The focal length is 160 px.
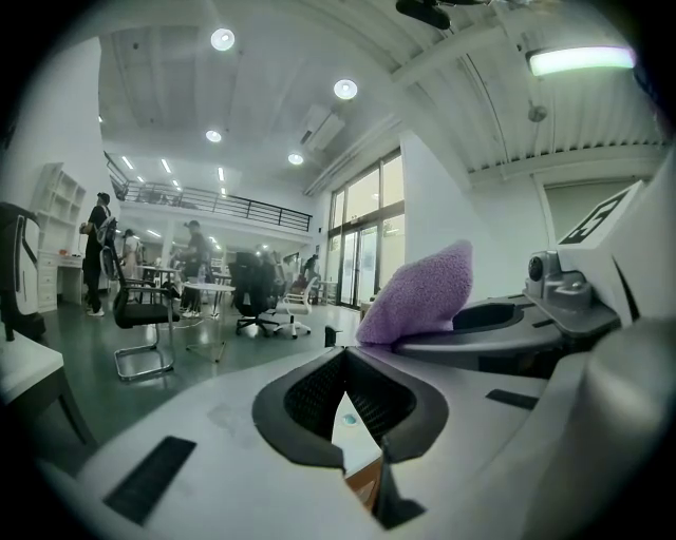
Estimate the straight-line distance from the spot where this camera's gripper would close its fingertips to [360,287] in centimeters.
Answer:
414.1

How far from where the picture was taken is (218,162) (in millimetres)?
3818

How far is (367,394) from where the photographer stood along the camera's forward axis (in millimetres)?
77

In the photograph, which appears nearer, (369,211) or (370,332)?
(370,332)

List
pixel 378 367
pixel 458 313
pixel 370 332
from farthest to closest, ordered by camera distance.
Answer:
pixel 458 313
pixel 370 332
pixel 378 367

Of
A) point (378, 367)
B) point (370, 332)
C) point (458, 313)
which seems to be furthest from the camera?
point (458, 313)

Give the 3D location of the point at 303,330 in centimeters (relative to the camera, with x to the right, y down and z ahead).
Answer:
(-56.1, 93.8, 228.6)

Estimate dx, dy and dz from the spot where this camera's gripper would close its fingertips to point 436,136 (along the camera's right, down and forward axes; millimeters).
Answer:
(1021, -1479, 1152)

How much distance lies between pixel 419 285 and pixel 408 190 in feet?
11.089

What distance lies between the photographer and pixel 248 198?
4.865 m

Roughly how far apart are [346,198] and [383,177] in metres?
1.533

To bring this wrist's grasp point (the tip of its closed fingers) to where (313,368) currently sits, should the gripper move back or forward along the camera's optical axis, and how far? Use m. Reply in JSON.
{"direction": "back", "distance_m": 0.038}

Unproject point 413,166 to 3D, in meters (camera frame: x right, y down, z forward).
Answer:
(1.449, -2.059, 2.702)

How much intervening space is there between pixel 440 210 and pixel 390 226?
4.573 feet

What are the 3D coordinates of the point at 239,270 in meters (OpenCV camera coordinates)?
(-1.190, 0.020, 1.686)

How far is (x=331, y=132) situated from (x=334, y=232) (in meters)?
3.039

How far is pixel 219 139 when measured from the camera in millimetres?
3184

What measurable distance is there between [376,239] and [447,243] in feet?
6.175

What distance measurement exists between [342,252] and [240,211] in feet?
12.450

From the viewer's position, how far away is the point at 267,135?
3427 millimetres

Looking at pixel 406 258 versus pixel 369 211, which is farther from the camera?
pixel 369 211

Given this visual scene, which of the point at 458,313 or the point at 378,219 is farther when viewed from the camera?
the point at 378,219

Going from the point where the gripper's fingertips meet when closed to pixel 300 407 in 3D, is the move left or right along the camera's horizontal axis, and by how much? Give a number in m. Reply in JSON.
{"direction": "left", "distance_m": 0.026}

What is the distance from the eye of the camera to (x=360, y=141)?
11.526 feet

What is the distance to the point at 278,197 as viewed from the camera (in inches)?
211.85

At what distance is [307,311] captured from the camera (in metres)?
2.111

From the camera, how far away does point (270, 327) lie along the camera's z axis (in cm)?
214.9
